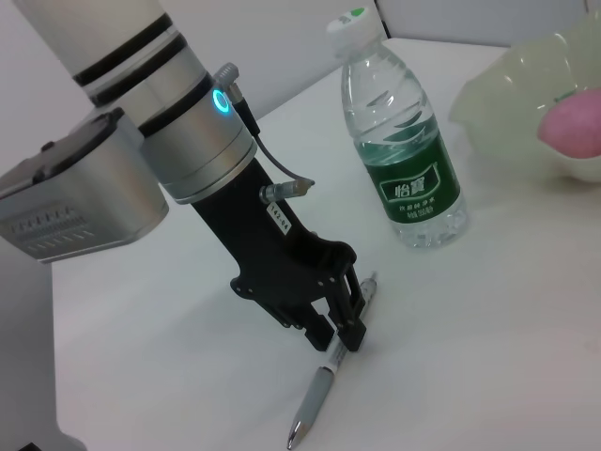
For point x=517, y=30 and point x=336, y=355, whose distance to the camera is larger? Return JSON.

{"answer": "point x=517, y=30"}

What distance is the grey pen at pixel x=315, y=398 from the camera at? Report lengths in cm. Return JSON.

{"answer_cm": 35.7}

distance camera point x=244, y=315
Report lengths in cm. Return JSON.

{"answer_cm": 47.4}

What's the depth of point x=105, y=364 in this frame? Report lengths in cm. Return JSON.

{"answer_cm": 50.8}

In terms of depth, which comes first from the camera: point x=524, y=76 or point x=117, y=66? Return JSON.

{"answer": "point x=117, y=66"}

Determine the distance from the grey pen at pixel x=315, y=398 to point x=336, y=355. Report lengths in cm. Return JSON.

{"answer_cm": 3.4}

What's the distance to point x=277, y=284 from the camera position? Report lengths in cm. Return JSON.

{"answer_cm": 33.7}

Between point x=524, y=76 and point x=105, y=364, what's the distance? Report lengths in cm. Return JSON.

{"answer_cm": 45.2}

